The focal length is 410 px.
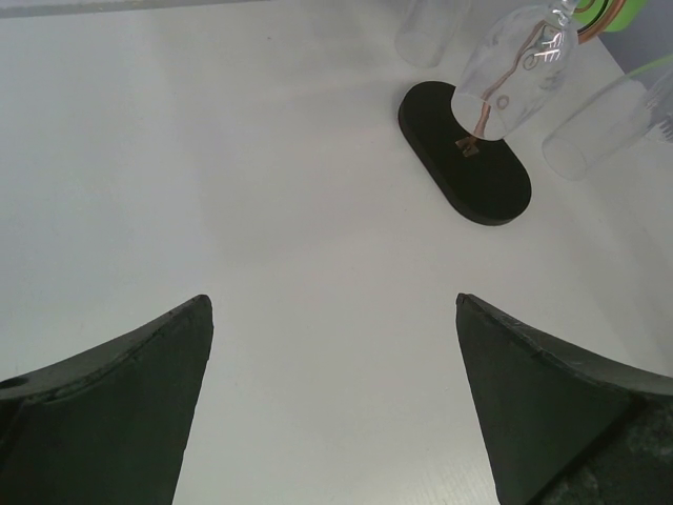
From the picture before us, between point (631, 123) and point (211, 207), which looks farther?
point (211, 207)

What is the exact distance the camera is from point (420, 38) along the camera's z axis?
61.7 centimetres

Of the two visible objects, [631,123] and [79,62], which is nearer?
[631,123]

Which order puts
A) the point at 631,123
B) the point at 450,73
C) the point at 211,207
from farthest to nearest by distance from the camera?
1. the point at 450,73
2. the point at 211,207
3. the point at 631,123

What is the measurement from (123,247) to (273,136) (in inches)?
8.28

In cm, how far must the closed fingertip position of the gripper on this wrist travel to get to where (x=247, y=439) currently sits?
27.1

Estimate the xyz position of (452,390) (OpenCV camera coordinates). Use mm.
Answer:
(116, 141, 420)

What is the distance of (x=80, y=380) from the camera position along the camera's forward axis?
7.5cm

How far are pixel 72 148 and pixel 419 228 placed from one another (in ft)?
1.28

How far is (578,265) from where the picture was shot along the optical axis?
0.52 meters

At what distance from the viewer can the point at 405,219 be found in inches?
19.14

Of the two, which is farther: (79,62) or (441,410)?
(79,62)

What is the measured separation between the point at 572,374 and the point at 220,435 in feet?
1.14

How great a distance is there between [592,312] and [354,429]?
12.90 inches

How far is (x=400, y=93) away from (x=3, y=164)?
1.538ft

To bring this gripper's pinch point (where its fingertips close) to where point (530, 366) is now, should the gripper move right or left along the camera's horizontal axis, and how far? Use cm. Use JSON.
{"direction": "right", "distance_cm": 4.6}

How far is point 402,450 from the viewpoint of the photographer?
0.39 meters

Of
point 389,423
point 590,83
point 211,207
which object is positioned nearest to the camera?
point 389,423

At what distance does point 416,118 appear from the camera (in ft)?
1.75

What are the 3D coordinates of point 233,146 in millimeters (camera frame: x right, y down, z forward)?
(-122, -123, 473)

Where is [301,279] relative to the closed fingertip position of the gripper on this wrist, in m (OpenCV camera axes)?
(-0.038, 0.009, 0.280)

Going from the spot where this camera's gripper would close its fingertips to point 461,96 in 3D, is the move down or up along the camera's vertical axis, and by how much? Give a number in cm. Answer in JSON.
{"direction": "up", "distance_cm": 14.8}

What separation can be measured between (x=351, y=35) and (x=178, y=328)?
58.2 cm

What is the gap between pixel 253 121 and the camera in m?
0.49

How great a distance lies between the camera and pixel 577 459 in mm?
75

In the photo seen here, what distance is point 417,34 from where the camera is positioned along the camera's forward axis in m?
0.62

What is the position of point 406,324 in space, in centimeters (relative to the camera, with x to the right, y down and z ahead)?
(7.1, 7.6, 43.7)
